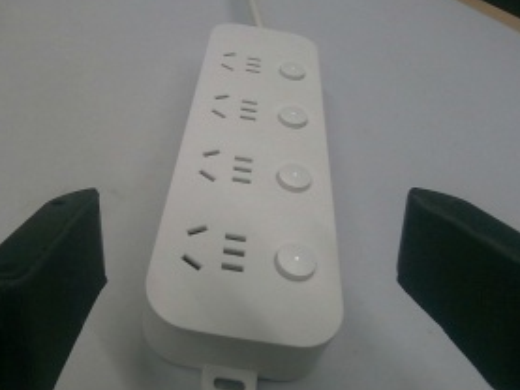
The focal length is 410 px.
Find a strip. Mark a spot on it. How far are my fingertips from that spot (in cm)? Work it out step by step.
Where the fingertips would meet: at (240, 209), depth: about 11.2 cm
Strip: at (246, 194), depth: about 16.3 cm
Ahead = object depth - fingertip depth = 16.3 - 11.2 = 5.1 cm
Right of the fingertips: about 0.7 cm
Down from the fingertips: about -0.3 cm
Total distance = sqrt(ahead^2 + right^2 + down^2) = sqrt(5.1^2 + 0.7^2 + (-0.3)^2) = 5.2 cm
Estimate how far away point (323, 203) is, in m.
0.165
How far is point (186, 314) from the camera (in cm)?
12.7
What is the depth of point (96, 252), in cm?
9.1
